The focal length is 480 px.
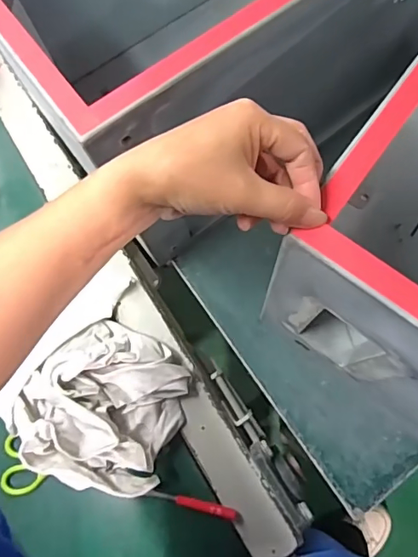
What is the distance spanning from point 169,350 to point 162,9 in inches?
19.03

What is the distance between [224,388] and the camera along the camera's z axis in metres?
0.564

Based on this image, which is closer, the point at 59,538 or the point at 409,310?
the point at 409,310

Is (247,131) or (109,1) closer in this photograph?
(247,131)

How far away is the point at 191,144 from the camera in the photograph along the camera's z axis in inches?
9.05

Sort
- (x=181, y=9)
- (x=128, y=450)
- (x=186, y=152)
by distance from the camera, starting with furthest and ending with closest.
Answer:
(x=181, y=9) > (x=128, y=450) > (x=186, y=152)

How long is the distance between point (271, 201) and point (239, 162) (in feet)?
0.087

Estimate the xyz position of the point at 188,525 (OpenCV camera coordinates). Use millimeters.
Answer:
(-18, 239, 519)

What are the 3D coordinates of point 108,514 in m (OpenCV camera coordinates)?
(-0.099, 0.230, 0.528)

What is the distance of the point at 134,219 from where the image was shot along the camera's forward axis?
9.69 inches

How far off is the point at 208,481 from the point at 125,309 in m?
0.317

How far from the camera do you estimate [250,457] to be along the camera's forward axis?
52.4 cm

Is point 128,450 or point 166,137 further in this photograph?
point 128,450

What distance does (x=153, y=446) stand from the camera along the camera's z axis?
1.693ft

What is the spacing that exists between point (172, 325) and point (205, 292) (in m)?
0.057

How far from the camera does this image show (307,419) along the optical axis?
0.542 meters

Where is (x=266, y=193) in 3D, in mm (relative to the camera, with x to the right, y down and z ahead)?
(30, -45, 240)

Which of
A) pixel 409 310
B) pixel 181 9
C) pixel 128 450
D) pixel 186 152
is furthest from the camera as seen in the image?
pixel 181 9

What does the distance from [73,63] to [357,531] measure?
1.101 metres

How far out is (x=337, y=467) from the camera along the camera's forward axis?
0.528 m

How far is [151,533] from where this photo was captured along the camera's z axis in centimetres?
52.4

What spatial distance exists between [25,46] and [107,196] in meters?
0.156

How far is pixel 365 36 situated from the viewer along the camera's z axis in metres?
0.450
